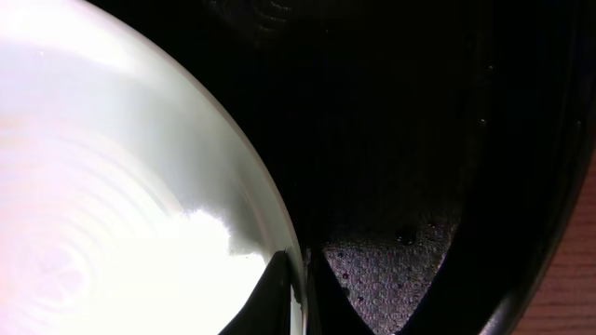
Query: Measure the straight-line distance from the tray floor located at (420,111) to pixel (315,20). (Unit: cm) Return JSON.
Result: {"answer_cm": 4.3}
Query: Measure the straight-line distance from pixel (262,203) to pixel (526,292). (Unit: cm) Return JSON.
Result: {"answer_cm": 8.7}
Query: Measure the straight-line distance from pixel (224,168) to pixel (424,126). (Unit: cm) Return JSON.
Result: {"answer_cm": 6.6}
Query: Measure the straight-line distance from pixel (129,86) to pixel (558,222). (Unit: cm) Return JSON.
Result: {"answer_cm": 13.4}
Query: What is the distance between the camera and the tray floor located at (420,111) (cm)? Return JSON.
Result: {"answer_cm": 9.5}
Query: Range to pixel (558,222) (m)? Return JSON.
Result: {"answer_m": 0.086}
